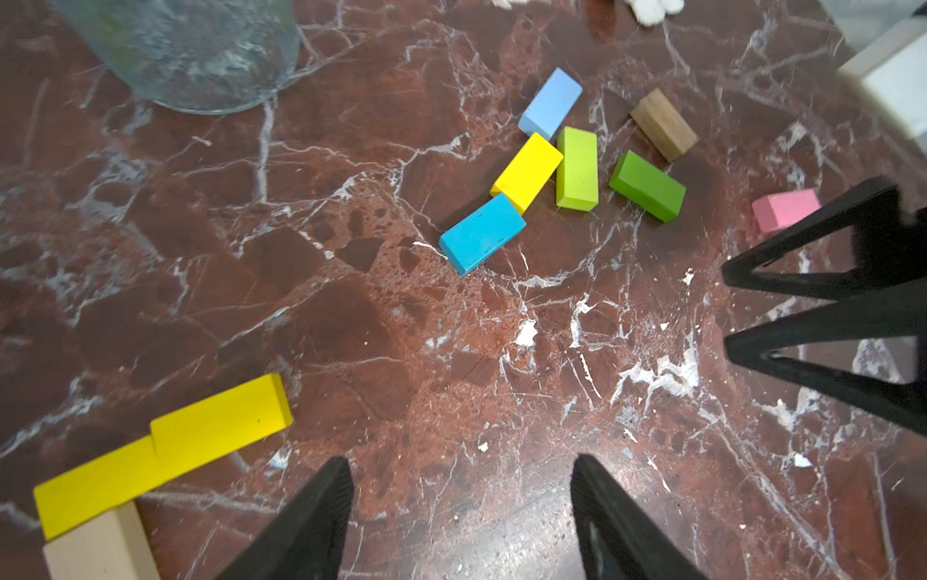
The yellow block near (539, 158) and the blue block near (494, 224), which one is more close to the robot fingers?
blue block

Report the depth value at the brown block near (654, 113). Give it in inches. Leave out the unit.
11.6

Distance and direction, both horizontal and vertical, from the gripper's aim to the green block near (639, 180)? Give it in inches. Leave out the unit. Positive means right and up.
[+5.9, +1.6]

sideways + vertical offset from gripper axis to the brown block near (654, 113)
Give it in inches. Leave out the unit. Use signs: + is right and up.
[+6.9, +3.4]

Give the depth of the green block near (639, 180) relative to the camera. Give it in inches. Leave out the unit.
10.8

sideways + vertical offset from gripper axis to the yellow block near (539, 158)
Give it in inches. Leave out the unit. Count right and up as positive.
[+2.4, +2.3]

